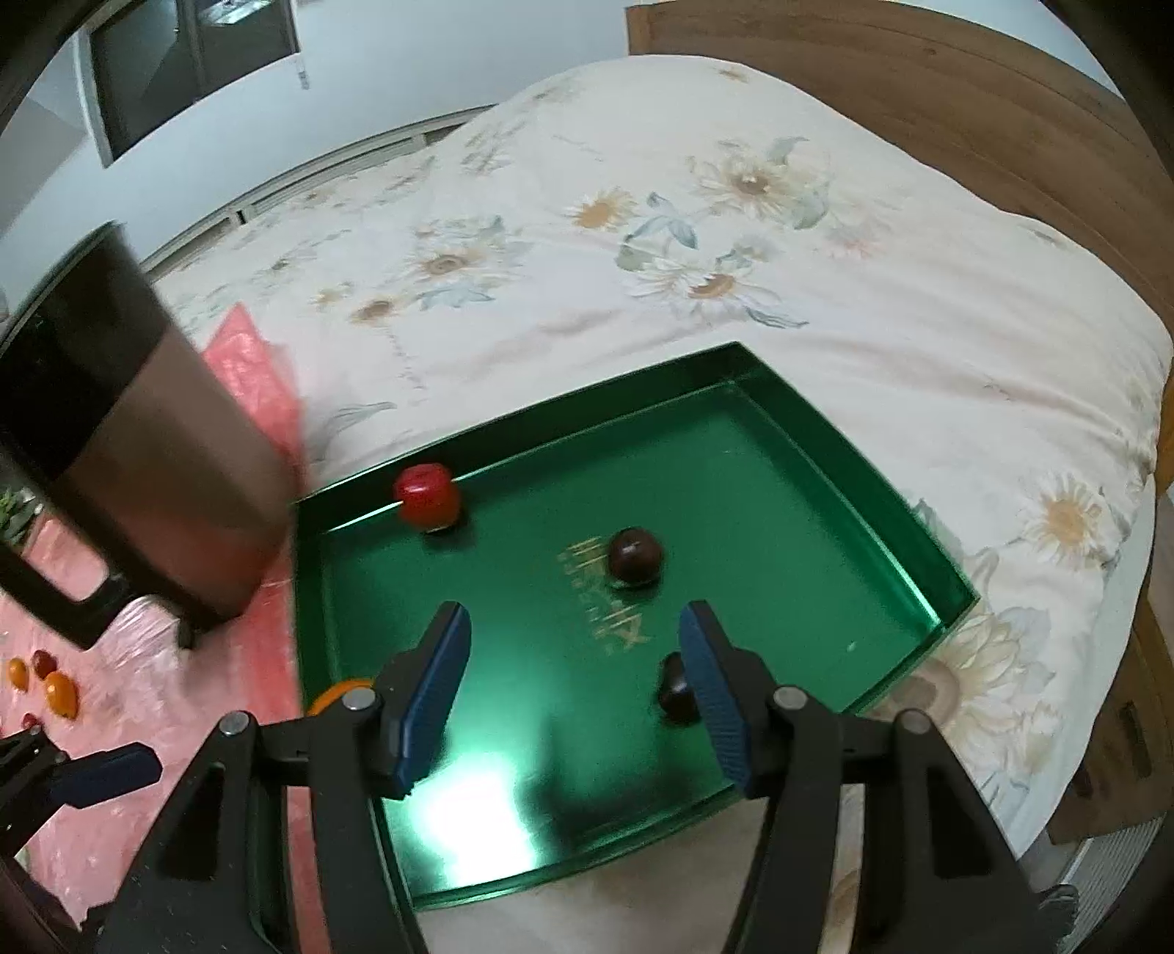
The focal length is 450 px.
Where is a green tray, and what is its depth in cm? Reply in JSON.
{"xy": [560, 770], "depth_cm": 15.9}
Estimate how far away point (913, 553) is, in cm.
18.1
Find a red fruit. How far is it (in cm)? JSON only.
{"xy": [425, 492], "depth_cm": 22.1}
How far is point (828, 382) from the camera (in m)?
0.275
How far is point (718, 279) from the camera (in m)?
0.355
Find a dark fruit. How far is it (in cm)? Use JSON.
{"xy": [633, 551], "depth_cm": 19.4}
